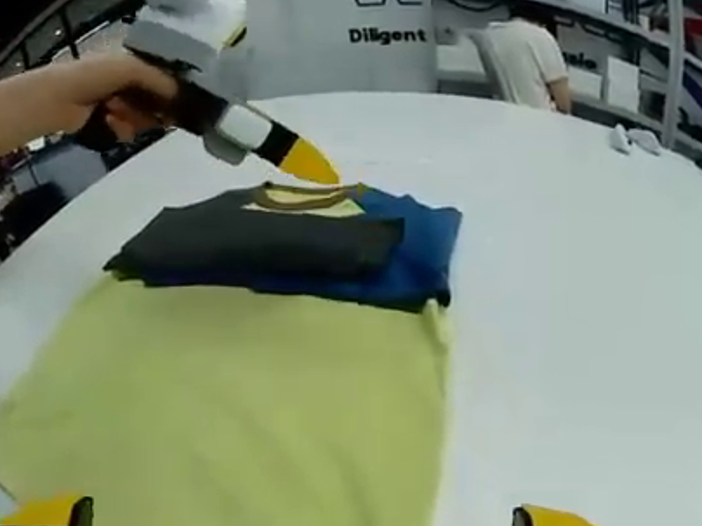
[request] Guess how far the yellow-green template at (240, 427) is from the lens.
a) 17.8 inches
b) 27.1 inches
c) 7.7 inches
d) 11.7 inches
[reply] c
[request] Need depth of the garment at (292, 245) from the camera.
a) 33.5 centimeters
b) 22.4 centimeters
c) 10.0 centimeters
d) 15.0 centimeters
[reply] a
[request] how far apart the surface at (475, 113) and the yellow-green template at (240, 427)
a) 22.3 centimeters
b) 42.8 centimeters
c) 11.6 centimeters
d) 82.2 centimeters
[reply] d
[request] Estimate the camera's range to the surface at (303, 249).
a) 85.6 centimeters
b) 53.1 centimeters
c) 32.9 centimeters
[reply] c
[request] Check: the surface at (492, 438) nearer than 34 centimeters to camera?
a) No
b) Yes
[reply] b
